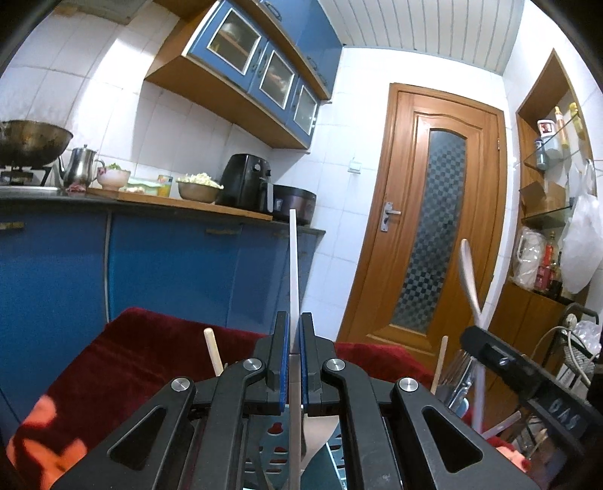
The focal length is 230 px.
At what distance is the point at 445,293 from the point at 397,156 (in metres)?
0.880

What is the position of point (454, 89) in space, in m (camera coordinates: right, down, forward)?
(1.101, -1.174, 1.008)

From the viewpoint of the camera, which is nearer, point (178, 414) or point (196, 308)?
point (178, 414)

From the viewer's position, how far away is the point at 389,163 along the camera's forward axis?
1274 millimetres

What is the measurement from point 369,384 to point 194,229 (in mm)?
621

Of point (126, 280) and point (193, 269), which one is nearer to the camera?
point (126, 280)

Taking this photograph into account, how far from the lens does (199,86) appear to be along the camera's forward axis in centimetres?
73.3

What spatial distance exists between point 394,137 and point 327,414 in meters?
1.560

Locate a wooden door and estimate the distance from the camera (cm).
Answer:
[430,234], 121.0 cm

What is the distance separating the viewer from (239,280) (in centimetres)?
84.9

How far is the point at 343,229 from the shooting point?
142.5cm

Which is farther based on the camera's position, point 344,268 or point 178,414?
point 344,268

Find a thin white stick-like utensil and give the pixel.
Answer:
(294,264)

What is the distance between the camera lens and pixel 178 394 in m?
0.061

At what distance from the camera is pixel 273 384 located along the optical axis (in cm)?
7.3

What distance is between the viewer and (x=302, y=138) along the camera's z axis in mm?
1356

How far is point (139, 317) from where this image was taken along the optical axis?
12.91 inches

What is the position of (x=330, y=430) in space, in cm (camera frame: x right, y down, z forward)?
(2.1, 10.6, 11.3)

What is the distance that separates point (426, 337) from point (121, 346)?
1492mm
